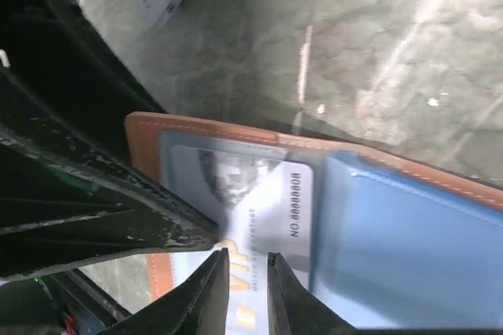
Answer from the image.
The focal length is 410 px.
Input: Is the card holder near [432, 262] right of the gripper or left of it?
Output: Right
